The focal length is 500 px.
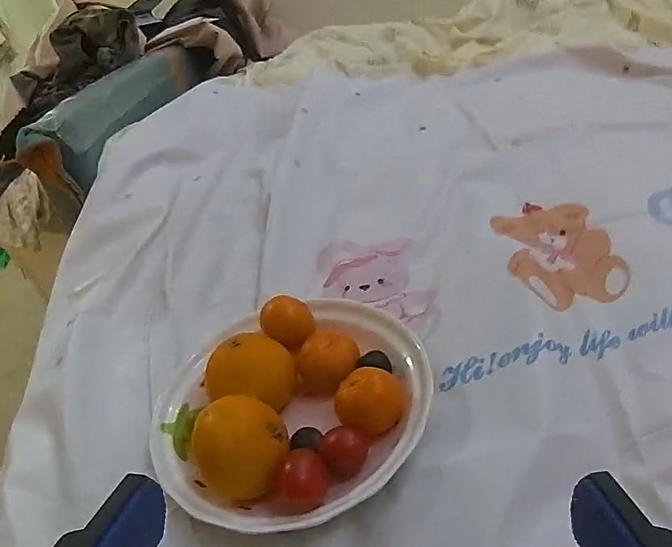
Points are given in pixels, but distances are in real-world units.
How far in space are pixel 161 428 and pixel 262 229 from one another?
251 mm

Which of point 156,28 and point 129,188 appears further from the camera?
point 156,28

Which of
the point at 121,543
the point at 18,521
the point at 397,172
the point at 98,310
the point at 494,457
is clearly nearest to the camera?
the point at 121,543

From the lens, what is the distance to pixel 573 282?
1.158ft

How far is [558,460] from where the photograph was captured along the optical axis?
0.789 feet

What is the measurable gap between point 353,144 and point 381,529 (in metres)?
0.492

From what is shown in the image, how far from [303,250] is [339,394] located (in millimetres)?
207

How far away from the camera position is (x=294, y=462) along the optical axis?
264mm

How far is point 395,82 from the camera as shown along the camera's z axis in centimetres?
82.4

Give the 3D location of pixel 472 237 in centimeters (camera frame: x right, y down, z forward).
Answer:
(11.7, -3.2, 42.0)

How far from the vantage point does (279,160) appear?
22.51 inches

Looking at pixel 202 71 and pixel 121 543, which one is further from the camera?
pixel 202 71

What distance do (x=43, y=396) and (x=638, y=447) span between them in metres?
0.454

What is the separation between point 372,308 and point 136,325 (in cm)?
22.6

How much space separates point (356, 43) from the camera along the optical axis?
966 mm

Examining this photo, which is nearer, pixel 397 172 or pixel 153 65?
pixel 397 172

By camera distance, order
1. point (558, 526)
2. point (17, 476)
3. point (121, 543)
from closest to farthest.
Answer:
point (121, 543), point (558, 526), point (17, 476)

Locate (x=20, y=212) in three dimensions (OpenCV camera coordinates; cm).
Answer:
(-58.8, -13.2, 79.4)

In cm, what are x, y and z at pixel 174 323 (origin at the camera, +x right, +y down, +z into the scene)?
(-14.6, 4.2, 43.1)

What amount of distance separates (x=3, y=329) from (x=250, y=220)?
1.672m

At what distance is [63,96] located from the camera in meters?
0.805

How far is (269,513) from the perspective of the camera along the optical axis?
263 mm

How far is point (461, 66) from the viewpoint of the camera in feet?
2.796
